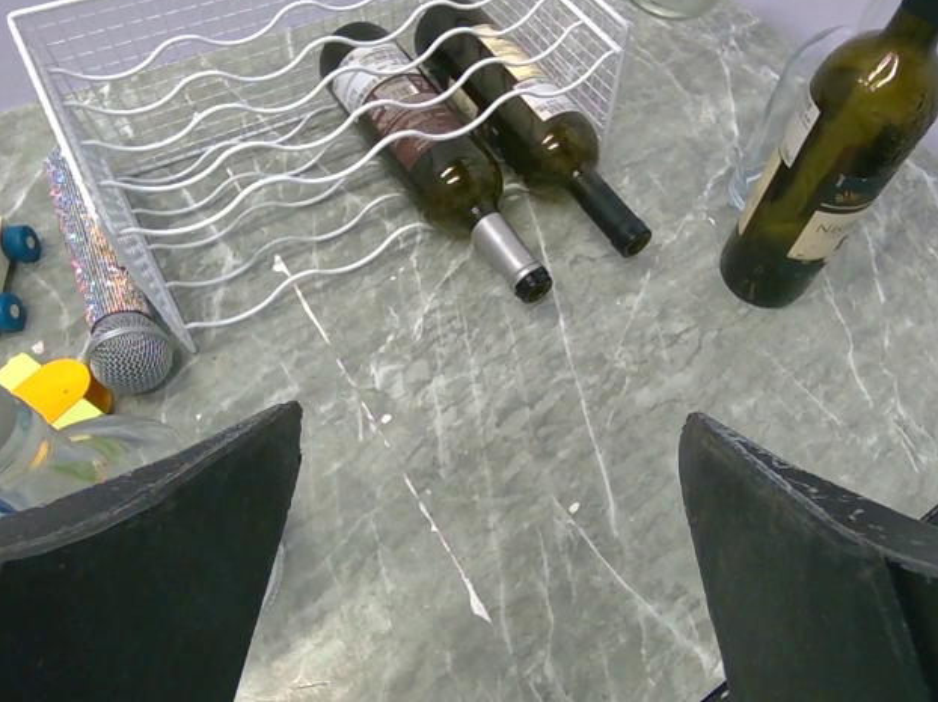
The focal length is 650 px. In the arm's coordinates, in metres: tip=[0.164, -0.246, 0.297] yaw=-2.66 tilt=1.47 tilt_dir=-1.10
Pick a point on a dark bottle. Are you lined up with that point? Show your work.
Dark bottle: pixel (542, 133)
Going straight down, the gripper lands at: (453, 633)
Gap right in the image ≈ 0.046 m
Gap up in the image ≈ 0.353 m
Image right, in the arm's axes = (cos(yaw), sin(yaw)) = (cos(-2.66), sin(-2.66)) = (-0.886, -0.463)
Image up, in the arm's axes = (-sin(yaw), cos(yaw)) = (0.463, -0.886)
Move = gap right · image right + gap up · image up = 0.046 · (-0.886, -0.463) + 0.353 · (0.463, -0.886) = (0.123, -0.334) m
Goal = tip + move = (0.164, -0.246) + (0.123, -0.334) = (0.287, -0.580) m
Length of the move = √(0.123² + (-0.334)²) = 0.356 m
Lined up (within 0.02 m)? 0.356 ≥ 0.02, so no
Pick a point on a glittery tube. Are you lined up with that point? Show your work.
Glittery tube: pixel (110, 294)
Going straight down, the gripper lands at: (453, 633)
Gap right in the image ≈ -0.249 m
Gap up in the image ≈ 0.202 m
Image right, in the arm's axes = (cos(yaw), sin(yaw)) = (cos(-2.66), sin(-2.66)) = (-0.886, -0.463)
Image up, in the arm's axes = (-sin(yaw), cos(yaw)) = (0.463, -0.886)
Move = gap right · image right + gap up · image up = -0.249 · (-0.886, -0.463) + 0.202 · (0.463, -0.886) = (0.314, -0.064) m
Goal = tip + move = (0.164, -0.246) + (0.314, -0.064) = (0.478, -0.310) m
Length of the move = √(0.314² + (-0.064)²) = 0.320 m
Lined up (within 0.02 m)? 0.320 ≥ 0.02, so no
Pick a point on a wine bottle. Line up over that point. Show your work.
Wine bottle: pixel (870, 106)
Going straight down, the gripper lands at: (453, 633)
Gap right in the image ≈ 0.217 m
Gap up in the image ≈ 0.252 m
Image right, in the arm's axes = (cos(yaw), sin(yaw)) = (cos(-2.66), sin(-2.66)) = (-0.886, -0.463)
Image up, in the arm's axes = (-sin(yaw), cos(yaw)) = (0.463, -0.886)
Move = gap right · image right + gap up · image up = 0.217 · (-0.886, -0.463) + 0.252 · (0.463, -0.886) = (-0.076, -0.324) m
Goal = tip + move = (0.164, -0.246) + (-0.076, -0.324) = (0.088, -0.570) m
Length of the move = √((-0.076)² + (-0.324)²) = 0.333 m
Lined up already (within 0.02 m)? 0.333 ≥ 0.02, so no
